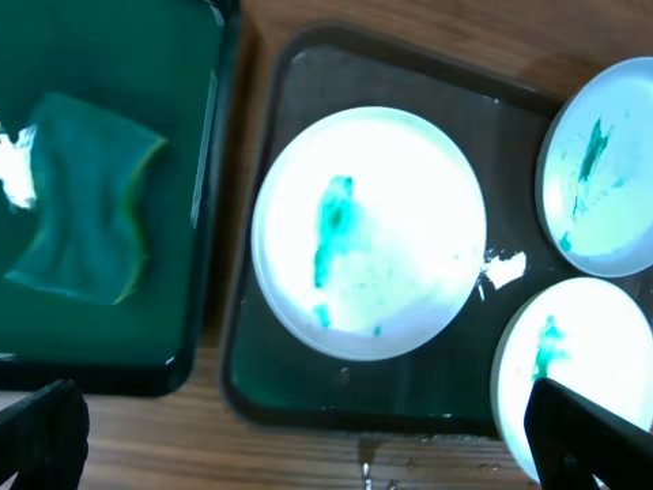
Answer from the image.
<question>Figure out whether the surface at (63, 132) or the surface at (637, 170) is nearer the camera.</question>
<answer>The surface at (63, 132).</answer>
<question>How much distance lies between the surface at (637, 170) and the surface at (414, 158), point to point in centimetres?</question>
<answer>22.6 centimeters.</answer>
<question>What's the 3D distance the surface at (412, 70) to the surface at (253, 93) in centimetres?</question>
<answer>12.6 centimeters.</answer>
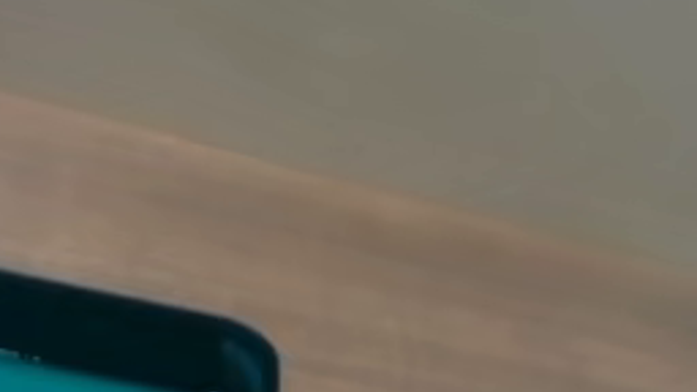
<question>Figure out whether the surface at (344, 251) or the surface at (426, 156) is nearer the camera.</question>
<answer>The surface at (344, 251).</answer>
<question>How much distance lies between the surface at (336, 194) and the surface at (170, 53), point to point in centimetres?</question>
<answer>14.1 centimeters.</answer>
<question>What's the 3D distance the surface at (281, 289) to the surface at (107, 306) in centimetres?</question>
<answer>13.8 centimeters.</answer>
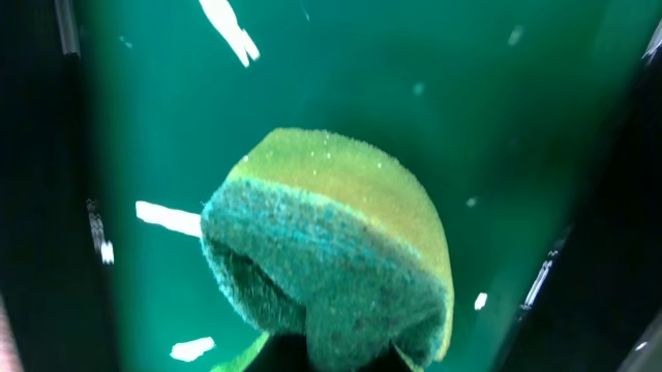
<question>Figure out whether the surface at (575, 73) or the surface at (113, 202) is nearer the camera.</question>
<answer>The surface at (575, 73).</answer>
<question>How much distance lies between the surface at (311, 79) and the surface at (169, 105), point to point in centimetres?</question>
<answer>5.0 centimeters.</answer>
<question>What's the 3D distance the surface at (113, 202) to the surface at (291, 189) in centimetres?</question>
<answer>9.5 centimeters.</answer>
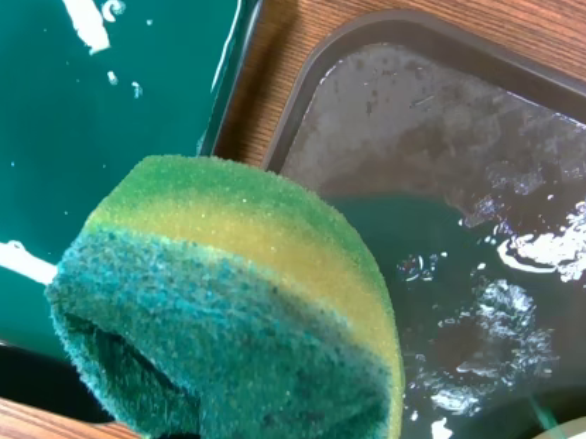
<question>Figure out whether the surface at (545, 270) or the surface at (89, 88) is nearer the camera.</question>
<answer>The surface at (89, 88).</answer>
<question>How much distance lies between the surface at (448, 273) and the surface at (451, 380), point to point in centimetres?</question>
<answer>7.9 centimeters.</answer>
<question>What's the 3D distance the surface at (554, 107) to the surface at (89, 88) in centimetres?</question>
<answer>24.0 centimeters.</answer>
